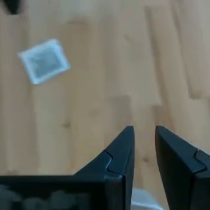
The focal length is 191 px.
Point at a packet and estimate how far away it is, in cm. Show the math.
Location: (44, 60)
Edge pixels: (25, 70), (64, 52)
Size in the image = sqrt((64 - 25)^2 + (70 - 52)^2) = 43 px
Actual size: about 6.1 cm
Depth = focal length * actual size / size in the image = 191 * 6.1 / 43 = 27.1 cm
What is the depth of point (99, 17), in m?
0.290
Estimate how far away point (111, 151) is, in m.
0.074
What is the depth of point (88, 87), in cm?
27.4
